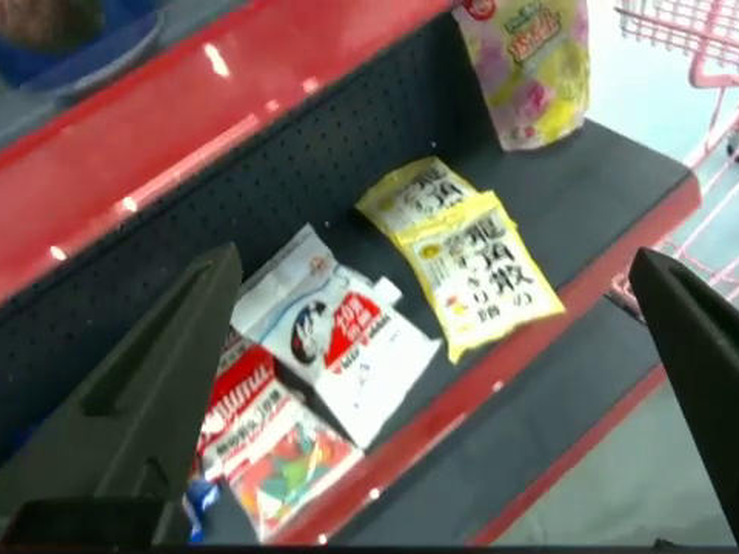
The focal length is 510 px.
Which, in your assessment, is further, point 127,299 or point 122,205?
point 127,299

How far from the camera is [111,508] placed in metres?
0.066

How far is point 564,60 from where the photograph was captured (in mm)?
629

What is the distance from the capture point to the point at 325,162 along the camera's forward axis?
653 millimetres

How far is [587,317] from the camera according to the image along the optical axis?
3.073 feet

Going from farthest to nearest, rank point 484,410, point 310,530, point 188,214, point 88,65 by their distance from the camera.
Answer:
point 484,410
point 188,214
point 310,530
point 88,65

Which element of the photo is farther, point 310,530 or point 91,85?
point 310,530

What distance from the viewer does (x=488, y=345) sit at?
0.536 meters

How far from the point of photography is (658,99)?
123.4 cm

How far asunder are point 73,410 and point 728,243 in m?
1.251

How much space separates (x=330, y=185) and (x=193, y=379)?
0.594m

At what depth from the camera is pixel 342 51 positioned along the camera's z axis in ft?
0.699

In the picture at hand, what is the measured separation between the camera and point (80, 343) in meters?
0.606

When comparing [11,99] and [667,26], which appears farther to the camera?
[667,26]

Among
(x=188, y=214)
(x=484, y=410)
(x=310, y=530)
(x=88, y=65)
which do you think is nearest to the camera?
(x=88, y=65)

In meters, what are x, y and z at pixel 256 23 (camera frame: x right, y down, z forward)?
(-0.042, -0.095, 0.195)

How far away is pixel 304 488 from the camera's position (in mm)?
501

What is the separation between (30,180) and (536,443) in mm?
834

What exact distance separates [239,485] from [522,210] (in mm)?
453

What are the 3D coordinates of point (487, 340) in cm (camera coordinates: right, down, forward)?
(12.3, 6.7, 52.1)

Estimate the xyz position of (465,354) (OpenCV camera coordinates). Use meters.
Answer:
(0.103, 0.084, 0.538)

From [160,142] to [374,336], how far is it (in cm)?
38.0

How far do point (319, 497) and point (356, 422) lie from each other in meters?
0.080
